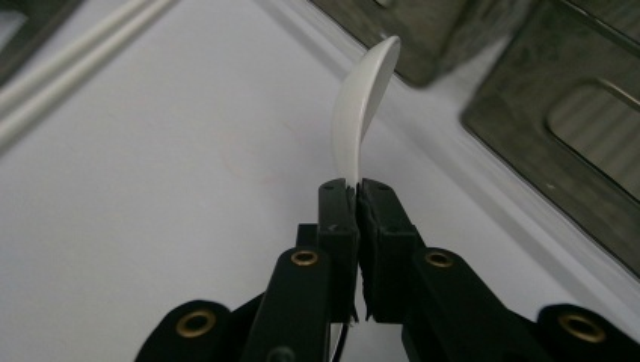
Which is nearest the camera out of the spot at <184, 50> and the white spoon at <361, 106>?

The white spoon at <361, 106> is closer to the camera.

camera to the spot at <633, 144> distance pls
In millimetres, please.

Approximately 124 mm.

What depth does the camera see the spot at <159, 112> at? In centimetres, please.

I'd estimate 17.5 cm.

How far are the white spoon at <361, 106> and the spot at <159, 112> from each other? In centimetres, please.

Looks like 12.1 cm.

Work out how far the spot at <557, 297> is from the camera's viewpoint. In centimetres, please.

Looks like 14.1 cm.

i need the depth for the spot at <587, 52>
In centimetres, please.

Its depth is about 11.9 cm.

